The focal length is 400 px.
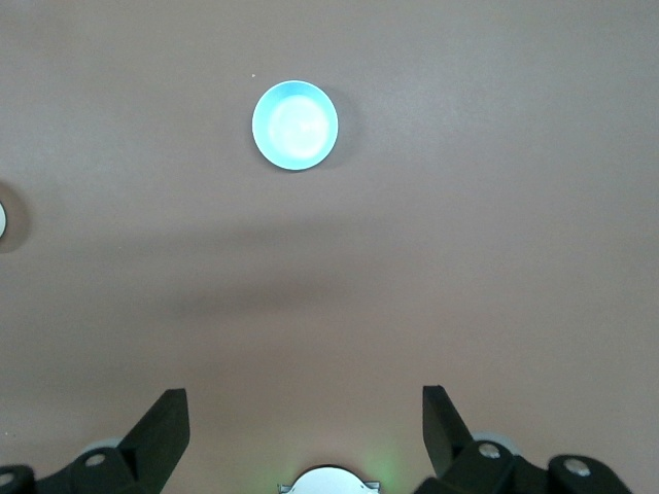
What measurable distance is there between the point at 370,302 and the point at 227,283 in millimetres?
235

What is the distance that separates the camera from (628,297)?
628 millimetres

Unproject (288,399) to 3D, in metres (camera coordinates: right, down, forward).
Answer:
(-0.076, 0.264, 0.694)

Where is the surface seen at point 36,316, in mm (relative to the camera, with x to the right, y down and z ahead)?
(-509, 117, 679)

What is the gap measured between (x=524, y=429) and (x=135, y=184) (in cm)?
76.9

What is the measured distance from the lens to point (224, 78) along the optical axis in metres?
0.58

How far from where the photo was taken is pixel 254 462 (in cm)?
72.6

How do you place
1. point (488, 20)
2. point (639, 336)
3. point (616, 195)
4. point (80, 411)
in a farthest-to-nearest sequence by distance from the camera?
point (80, 411) → point (639, 336) → point (616, 195) → point (488, 20)

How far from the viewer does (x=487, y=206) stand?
607mm

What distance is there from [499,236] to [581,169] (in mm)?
151

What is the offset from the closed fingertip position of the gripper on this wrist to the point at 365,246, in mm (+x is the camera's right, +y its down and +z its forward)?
(63, -63, 465)

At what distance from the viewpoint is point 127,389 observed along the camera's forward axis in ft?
2.31

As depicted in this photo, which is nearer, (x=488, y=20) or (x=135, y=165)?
(x=488, y=20)

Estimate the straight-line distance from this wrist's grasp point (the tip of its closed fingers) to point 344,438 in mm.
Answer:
612

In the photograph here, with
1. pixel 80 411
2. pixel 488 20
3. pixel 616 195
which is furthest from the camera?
pixel 80 411

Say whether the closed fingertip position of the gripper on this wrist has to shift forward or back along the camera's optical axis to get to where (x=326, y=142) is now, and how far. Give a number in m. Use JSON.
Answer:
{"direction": "forward", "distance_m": 0.421}

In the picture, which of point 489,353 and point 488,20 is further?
point 489,353

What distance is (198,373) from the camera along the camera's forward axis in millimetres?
690

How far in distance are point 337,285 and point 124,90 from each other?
0.44 m

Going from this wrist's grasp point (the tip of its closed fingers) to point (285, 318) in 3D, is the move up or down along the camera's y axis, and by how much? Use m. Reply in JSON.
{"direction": "down", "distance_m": 0.056}

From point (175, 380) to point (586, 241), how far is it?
28.18 inches

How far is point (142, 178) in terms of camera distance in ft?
2.03

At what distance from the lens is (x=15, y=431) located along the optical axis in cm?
73.3

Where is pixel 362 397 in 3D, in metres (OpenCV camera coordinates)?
(0.053, 0.258, 0.687)

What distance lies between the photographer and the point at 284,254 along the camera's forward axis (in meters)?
0.64

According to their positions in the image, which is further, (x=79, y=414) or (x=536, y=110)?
(x=79, y=414)

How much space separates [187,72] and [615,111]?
24.57 inches
